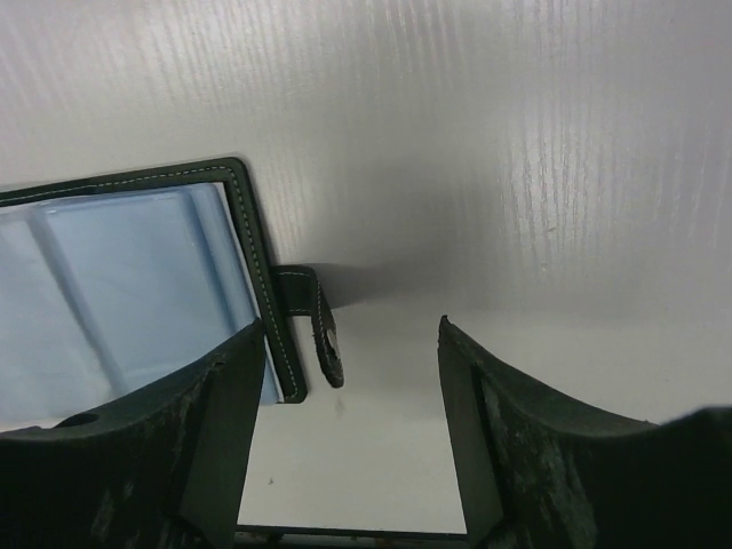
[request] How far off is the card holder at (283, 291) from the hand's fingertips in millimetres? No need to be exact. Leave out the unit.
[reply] 35
